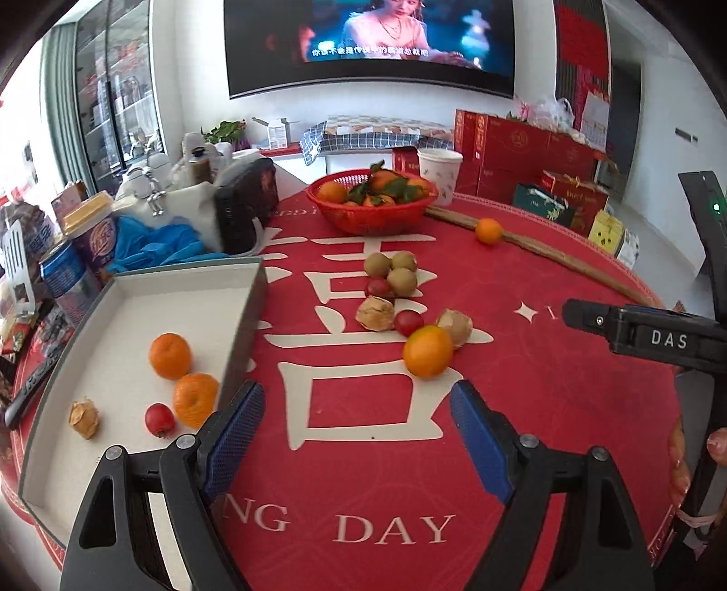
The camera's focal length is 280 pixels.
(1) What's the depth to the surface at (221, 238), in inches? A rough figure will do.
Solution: 12 in.
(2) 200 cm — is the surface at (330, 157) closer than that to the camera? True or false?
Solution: True.
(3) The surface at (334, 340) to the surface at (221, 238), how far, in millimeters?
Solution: 200 mm.
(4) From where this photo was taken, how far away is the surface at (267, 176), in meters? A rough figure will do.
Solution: 0.35 m.
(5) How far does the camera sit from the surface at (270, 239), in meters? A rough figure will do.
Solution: 0.34 m.
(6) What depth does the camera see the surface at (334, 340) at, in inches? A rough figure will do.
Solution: 9 in.
